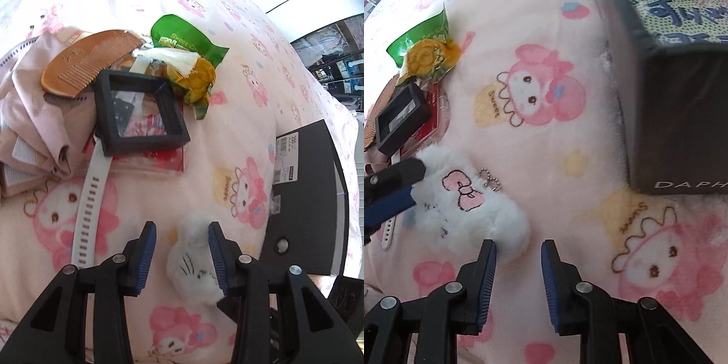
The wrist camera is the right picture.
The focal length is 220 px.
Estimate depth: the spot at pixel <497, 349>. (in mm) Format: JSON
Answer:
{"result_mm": 99}
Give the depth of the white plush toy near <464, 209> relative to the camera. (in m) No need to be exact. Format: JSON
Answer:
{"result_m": 0.14}
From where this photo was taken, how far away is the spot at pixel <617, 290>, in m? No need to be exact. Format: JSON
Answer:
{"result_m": 0.10}
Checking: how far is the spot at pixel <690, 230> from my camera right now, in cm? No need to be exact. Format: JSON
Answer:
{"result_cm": 10}
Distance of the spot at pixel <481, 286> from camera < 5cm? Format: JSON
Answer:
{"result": false}
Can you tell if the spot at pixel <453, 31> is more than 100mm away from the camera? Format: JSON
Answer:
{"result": true}
